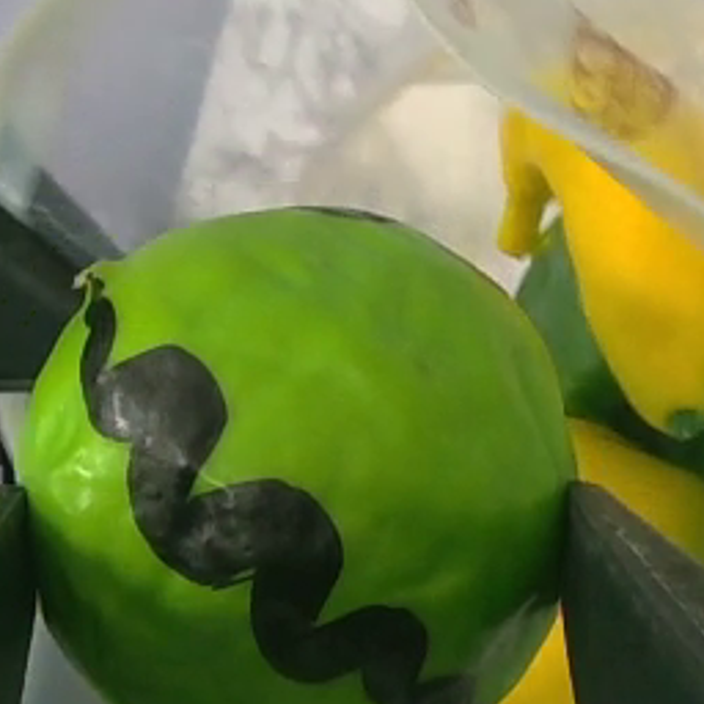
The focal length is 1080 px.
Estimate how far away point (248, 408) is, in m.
0.123
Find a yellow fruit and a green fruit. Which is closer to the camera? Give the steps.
Yellow fruit: pixel (658, 490), depth ≈ 25.3 cm
Green fruit: pixel (303, 581), depth ≈ 12.2 cm
Comparison: 12.2 < 25.3
Closer to the camera: green fruit
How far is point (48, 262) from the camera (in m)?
0.181
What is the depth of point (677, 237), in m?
0.233
